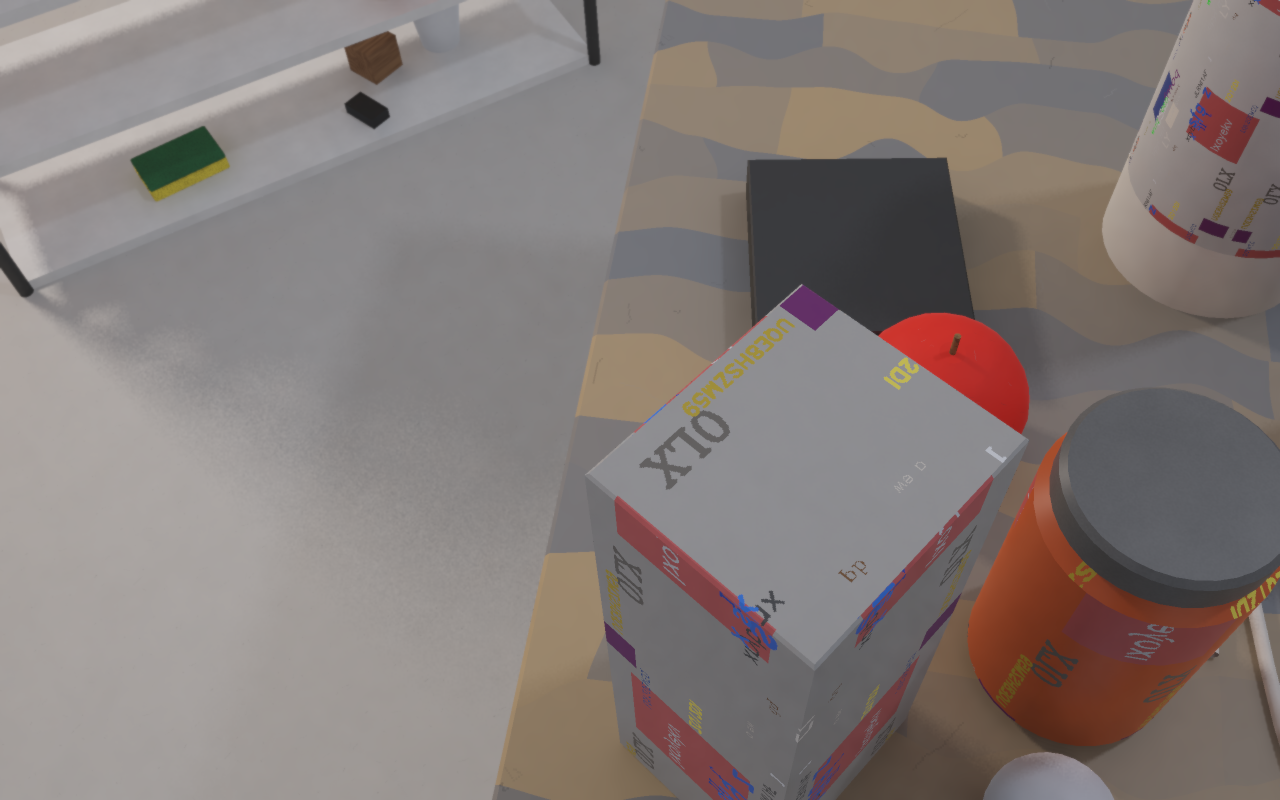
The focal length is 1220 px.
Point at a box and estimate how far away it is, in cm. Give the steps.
Position in the image: (856, 237)
Edges: (748, 248), (961, 246)
Size in pixels = sqrt((961 - 748)^2 + (248 - 246)^2) = 213 px
True size ≈ 9.3 cm
Distance from the camera = focal length * true size / size in pixels = 1220 * 9.3 / 213 = 53.3 cm
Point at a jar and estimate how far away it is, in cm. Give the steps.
Position in the image: (1127, 564)
Edges: (1033, 480), (1217, 648)
Size in pixels = sqrt((1217 - 1033)^2 + (648 - 480)^2) = 249 px
True size ≈ 7.0 cm
Distance from the camera = focal length * true size / size in pixels = 1220 * 7.0 / 249 = 34.3 cm
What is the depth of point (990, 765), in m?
0.427
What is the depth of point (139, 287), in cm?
150.0
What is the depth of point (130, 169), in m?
1.592
